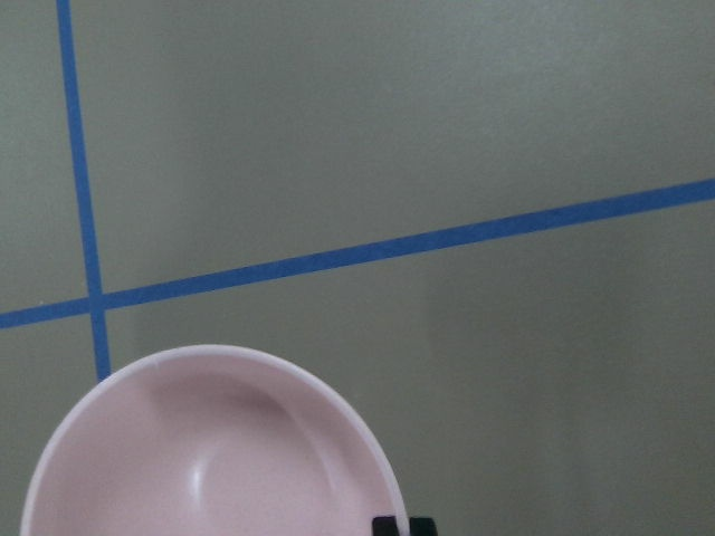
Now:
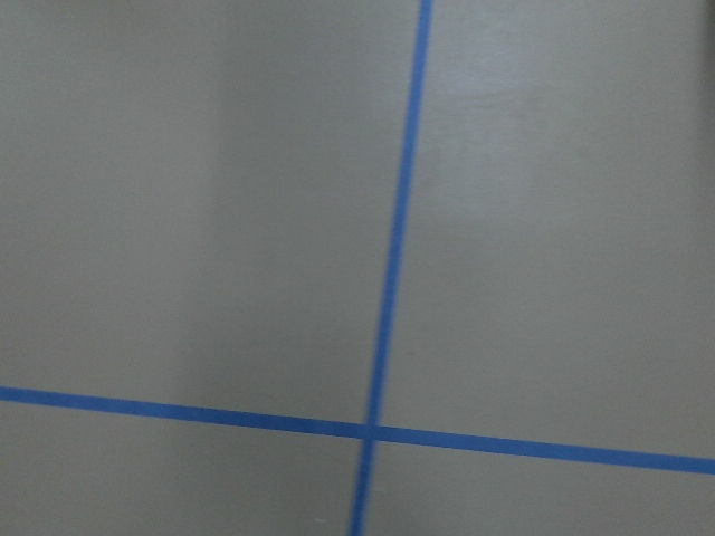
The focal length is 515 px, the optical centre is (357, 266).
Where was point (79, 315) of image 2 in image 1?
[229, 174]
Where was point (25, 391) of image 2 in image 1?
[187, 277]
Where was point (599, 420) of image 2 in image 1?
out of view
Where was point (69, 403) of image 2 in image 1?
[241, 279]
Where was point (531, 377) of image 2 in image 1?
out of view
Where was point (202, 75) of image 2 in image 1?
out of view
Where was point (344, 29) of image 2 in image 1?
out of view
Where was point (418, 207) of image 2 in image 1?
out of view
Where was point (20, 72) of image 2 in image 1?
out of view
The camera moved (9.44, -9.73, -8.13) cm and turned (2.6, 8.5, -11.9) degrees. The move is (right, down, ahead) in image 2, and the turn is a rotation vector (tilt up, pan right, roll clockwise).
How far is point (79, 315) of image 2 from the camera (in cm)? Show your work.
Match in image 1: (229, 174)
Lens distortion: small
Without the rotation = (229, 174) rotated by (-2.6, -8.5, 11.9) degrees = (167, 161)
Disparity in y = 161 − 315 = -154 px
Pixels from centre = 161 − 266 = -105 px
Depth = (focal length × move down − pixels from centre × move ahead) ÷ disparity = (515 × (-9.73) − (-105) × (-8.13)) ÷ (-154) = (-5010.95 − 853.65) ÷ (-154) = -5864.6 ÷ (-154) = 38.1 cm
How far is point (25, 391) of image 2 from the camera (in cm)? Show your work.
Match in image 1: (187, 277)
Lens distortion: small
Without the rotation = (187, 277) rotated by (-2.6, -8.5, 11.9) degrees = (97, 256)
Disparity in y = 256 − 391 = -135 px
Pixels from centre = 256 − 266 = -10 px
Depth = (focal length × move down − pixels from centre × move ahead) ÷ disparity = (515 × (-9.73) − (-10) × (-8.13)) ÷ (-135) = (-5010.95 − 81.3) ÷ (-135) = -5092.25 ÷ (-135) = 37.7 cm
